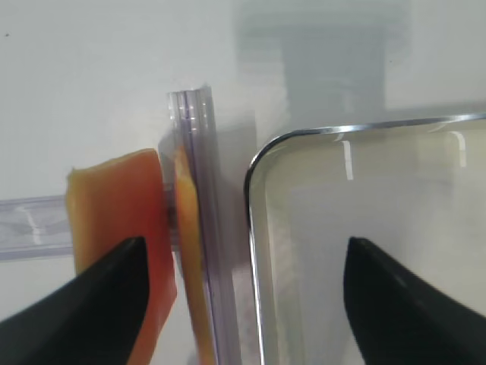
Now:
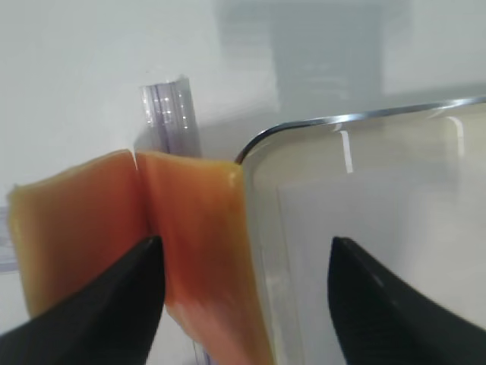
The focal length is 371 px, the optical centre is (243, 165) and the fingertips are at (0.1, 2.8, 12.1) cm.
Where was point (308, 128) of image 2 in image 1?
[317, 136]
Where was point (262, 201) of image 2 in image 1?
[273, 203]
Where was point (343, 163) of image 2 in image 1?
[345, 171]
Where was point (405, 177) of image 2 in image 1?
[406, 185]
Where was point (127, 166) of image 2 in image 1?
[153, 164]
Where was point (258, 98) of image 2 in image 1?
[272, 107]
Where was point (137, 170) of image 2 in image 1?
[161, 168]
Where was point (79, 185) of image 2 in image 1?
[119, 175]
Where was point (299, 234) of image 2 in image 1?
[306, 235]
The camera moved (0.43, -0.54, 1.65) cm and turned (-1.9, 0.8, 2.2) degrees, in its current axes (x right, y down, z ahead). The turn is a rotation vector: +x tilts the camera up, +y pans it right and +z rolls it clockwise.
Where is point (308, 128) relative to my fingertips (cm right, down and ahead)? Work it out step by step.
Match in image 1: (317, 136)
Lens distortion: small
With the camera's turn undone = (317, 136) rotated by (1.9, -0.8, -2.2) degrees = (310, 121)
Parallax in y = 121 − 128 = -7 px, too small to triangulate
Depth ≈ 17.8 cm
Right of the camera = (x − centre x) × depth / focal length = (308 − 243) × 17.8 / 371 = 3.1 cm
Down from the camera = (y − centre y) × depth / focal length = (128 − 165) × 17.8 / 371 = -1.8 cm
From the fingertips = (right, down, depth) − fingertips = (3.1, -1.8, 17.8) − (0.1, 2.8, 12.1) = (3.0, -4.6, 5.7) cm
Would closing now pinch that exact spot? no
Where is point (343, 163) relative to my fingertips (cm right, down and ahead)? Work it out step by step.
Match in image 1: (345, 171)
Lens distortion: small
With the camera's turn undone = (345, 171) rotated by (1.9, -0.8, -2.2) degrees = (339, 155)
Parallax in y = 155 − 163 = -8 px, too small to triangulate
Depth ≈ 18.2 cm
Right of the camera = (x − centre x) × depth / focal length = (343 − 243) × 18.2 / 371 = 4.9 cm
Down from the camera = (y − centre y) × depth / focal length = (163 − 165) × 18.2 / 371 = -0.1 cm
From the fingertips = (right, down, depth) − fingertips = (4.9, -0.1, 18.2) − (0.1, 2.8, 12.1) = (4.8, -2.9, 6.1) cm
Would closing now pinch that exact spot? no
